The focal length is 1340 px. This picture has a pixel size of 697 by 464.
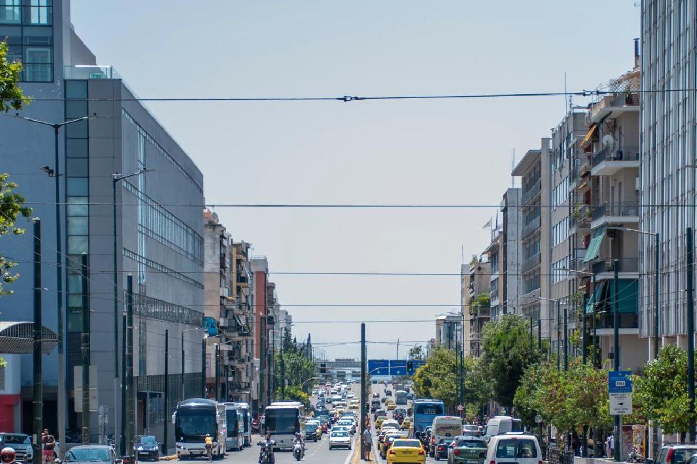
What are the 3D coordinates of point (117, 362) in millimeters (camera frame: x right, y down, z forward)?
(-12937, 7323, 74522)

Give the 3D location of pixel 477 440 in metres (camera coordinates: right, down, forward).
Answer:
(6.57, 10.61, 67.48)

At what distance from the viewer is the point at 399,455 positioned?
2592 inches

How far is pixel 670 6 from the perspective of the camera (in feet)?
258

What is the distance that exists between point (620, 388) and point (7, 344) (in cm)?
3233

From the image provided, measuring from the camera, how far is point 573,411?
227ft

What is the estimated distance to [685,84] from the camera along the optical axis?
7439cm

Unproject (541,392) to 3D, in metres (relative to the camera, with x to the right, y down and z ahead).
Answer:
(11.09, 9.19, 76.39)

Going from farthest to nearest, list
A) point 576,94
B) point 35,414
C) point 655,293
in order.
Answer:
point 655,293 → point 35,414 → point 576,94

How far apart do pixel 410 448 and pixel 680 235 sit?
2125 cm

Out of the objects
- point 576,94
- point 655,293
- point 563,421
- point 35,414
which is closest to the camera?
point 576,94

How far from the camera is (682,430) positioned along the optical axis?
167 feet

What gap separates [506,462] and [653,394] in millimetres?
11967

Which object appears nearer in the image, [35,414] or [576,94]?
[576,94]

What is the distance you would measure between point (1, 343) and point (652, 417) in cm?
3446

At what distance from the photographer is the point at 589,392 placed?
68.7m

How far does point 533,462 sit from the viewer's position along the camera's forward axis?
4295cm

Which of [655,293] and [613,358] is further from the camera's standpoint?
[613,358]

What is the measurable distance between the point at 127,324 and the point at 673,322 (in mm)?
30976

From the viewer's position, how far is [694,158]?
237 feet

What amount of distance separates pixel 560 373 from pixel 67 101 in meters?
33.2

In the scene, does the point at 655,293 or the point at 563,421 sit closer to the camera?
the point at 655,293

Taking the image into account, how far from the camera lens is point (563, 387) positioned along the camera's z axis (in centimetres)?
7173
